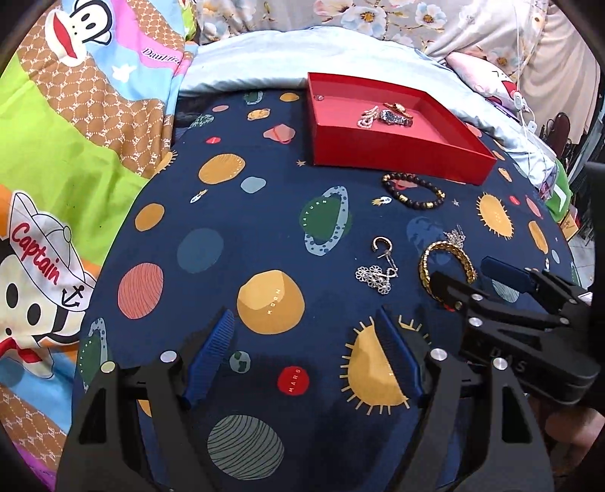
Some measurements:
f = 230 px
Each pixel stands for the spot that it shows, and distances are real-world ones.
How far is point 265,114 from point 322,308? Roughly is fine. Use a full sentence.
distance from point 265,114 to point 322,308 is roughly 30 cm
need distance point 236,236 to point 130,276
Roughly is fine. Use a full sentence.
The straight-line distance between point 236,236 and point 130,276 is 10 cm.
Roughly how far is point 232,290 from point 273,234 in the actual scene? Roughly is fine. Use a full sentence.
The actual distance between point 232,290 and point 273,234 is close to 6 cm.
